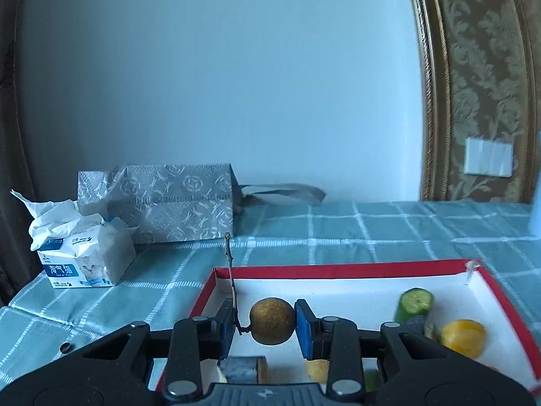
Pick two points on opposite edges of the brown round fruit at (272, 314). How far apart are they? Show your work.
Physical span ≈ 2.5 cm
Endpoints: (272, 297), (272, 345)
Span in pixels = 345 - 297 = 48 px
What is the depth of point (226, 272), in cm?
30.9
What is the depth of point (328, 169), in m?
0.670
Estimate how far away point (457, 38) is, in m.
0.409
